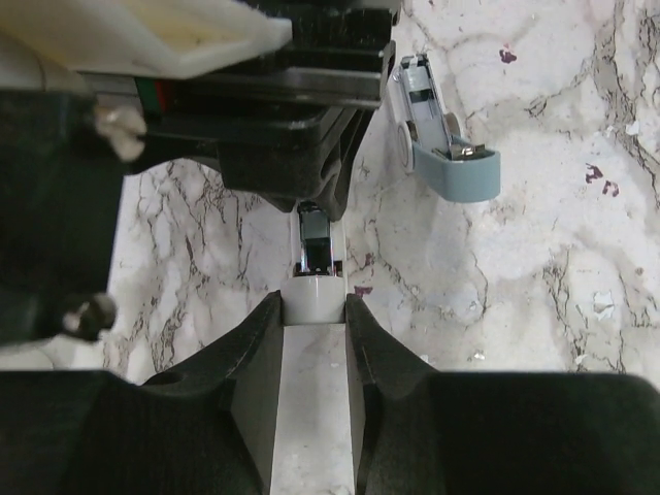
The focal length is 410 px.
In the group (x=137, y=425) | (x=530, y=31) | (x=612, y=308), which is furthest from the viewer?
(x=530, y=31)

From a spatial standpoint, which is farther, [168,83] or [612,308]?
[612,308]

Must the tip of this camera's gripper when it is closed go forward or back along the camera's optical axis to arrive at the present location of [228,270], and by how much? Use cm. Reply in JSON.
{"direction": "forward", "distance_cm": 6.2}

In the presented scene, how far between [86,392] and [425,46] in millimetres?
242

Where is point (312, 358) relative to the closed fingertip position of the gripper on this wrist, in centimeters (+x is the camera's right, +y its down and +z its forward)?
(-0.4, 3.4, 5.4)

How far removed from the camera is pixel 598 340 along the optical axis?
7.83 inches

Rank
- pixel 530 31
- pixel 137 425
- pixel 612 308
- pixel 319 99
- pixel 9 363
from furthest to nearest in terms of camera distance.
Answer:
pixel 530 31 → pixel 612 308 → pixel 9 363 → pixel 319 99 → pixel 137 425

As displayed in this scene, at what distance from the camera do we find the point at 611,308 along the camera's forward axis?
20.1cm

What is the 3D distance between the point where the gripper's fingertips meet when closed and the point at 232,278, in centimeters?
7.7

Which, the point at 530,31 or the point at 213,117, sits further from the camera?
the point at 530,31

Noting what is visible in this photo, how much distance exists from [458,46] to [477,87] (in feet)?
0.086

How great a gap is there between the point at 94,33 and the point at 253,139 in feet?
0.114

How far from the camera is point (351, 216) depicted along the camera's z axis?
0.697 feet

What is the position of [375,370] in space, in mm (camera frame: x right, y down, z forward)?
(8, 23, 79)

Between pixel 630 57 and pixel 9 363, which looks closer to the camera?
pixel 9 363

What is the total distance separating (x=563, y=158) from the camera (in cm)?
21.3

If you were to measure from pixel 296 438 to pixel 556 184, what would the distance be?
18.7 cm

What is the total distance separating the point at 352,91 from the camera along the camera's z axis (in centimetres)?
7.4

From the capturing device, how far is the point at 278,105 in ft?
0.254

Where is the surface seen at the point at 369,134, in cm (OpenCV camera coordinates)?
(2.0, -6.4, 21.8)

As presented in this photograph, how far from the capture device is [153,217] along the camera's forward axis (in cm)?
21.7

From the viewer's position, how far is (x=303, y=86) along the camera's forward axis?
0.075 m

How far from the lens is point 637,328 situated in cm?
19.9

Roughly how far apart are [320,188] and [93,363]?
0.185m

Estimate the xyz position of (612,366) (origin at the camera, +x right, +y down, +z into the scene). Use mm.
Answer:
(137, 56, 197)

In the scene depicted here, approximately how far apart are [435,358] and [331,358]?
2.04 inches

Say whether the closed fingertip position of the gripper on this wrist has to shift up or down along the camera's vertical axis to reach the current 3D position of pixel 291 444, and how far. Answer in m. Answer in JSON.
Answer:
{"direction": "down", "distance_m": 0.076}
